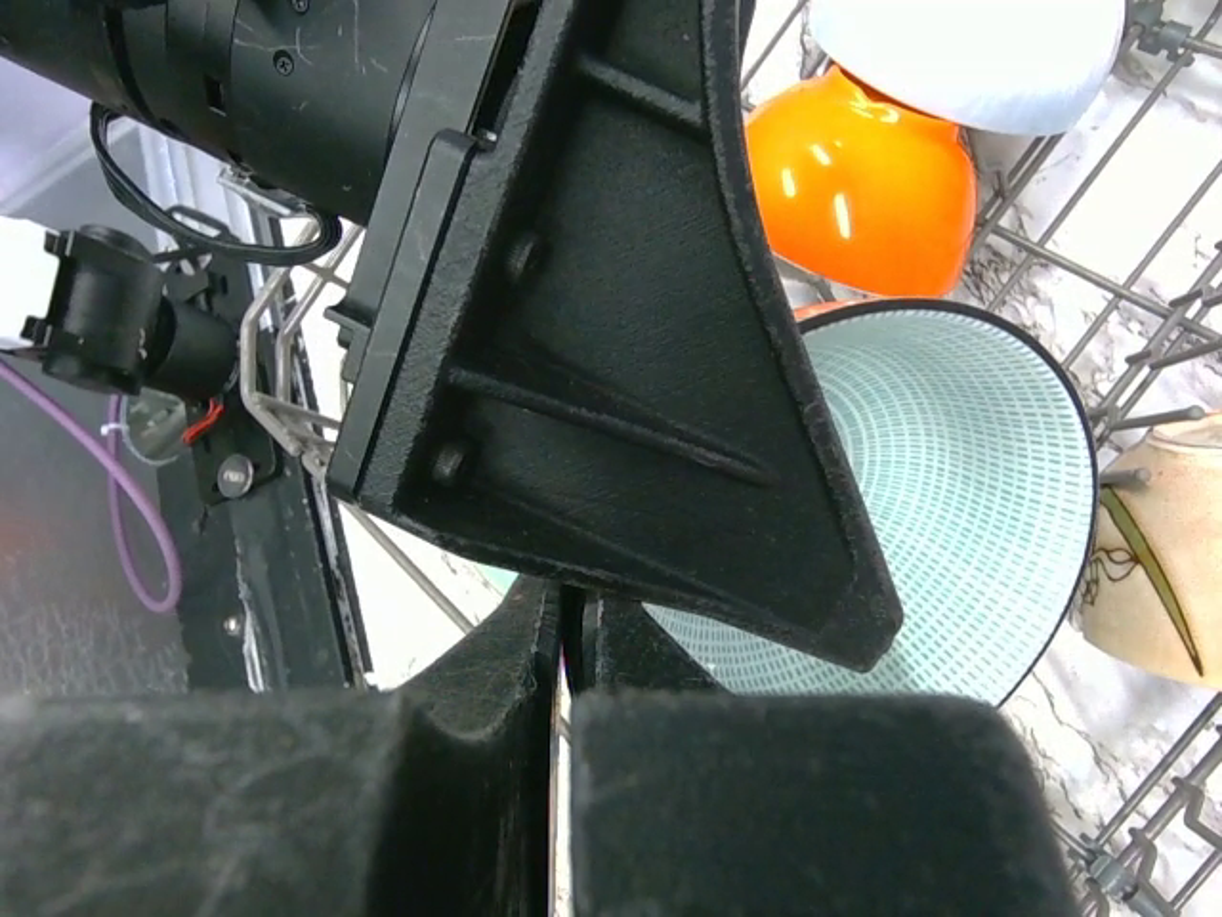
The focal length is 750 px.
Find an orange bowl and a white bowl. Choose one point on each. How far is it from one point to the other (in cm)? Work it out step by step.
Orange bowl: at (860, 184), depth ≈ 27.6 cm
White bowl: at (965, 56), depth ≈ 26.1 cm
Offset in the image plane ≈ 5.2 cm
Depth offset = 27.6 - 26.1 = 1.5 cm
Distance = √(offset in the image plane² + depth offset²) = √(5.2² + 1.5²) = 5.4 cm
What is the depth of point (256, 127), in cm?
12.4
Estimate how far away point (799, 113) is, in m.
0.286
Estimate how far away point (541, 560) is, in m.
0.105
